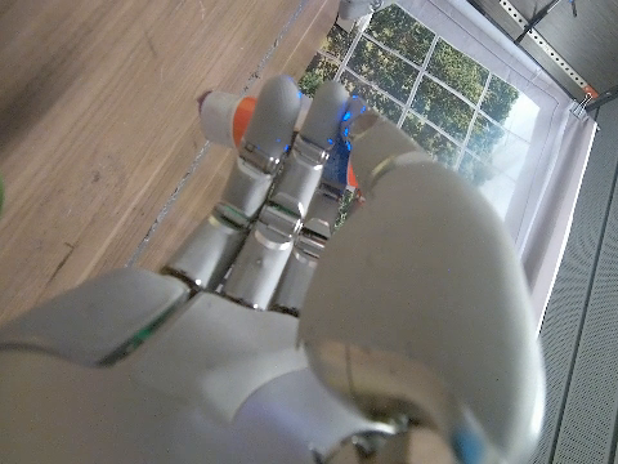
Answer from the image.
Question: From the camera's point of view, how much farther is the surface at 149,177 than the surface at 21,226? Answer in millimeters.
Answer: 111 mm

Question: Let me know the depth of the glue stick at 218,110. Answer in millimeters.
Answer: 136 mm

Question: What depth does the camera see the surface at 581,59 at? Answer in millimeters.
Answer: 1470 mm

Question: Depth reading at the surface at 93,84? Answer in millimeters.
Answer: 195 mm

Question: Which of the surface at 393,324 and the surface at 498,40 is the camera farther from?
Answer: the surface at 498,40

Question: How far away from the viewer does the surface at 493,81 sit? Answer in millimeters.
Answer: 809 mm

